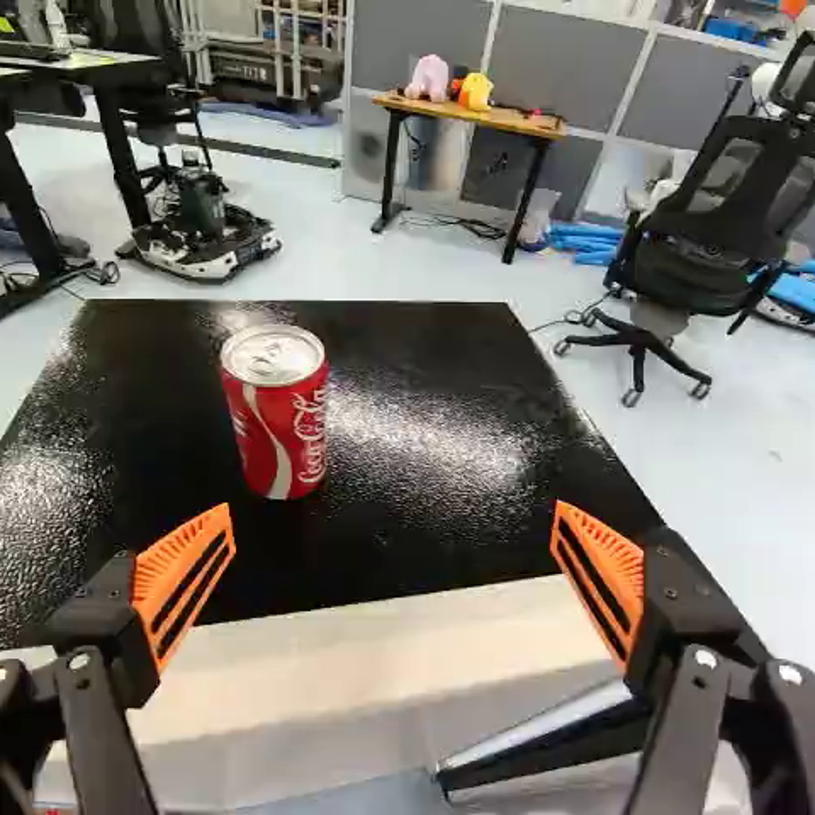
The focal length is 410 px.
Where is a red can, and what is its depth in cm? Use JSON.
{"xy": [272, 364], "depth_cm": 22.2}
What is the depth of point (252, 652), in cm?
20.9
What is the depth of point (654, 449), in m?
1.56
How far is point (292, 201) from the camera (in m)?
2.90
